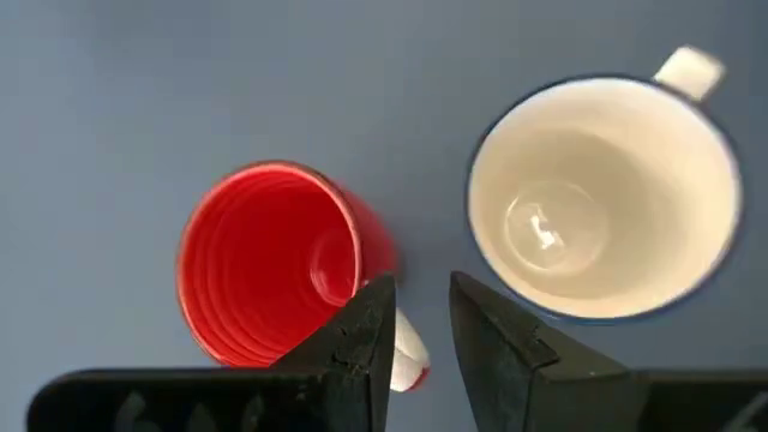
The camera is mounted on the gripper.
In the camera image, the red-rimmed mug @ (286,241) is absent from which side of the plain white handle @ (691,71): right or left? right
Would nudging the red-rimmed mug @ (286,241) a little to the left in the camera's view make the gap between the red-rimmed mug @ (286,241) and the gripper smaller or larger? larger
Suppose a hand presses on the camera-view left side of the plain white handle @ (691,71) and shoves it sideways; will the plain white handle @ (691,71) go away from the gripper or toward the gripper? away from the gripper
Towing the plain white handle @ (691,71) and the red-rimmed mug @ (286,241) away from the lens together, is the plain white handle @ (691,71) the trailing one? yes
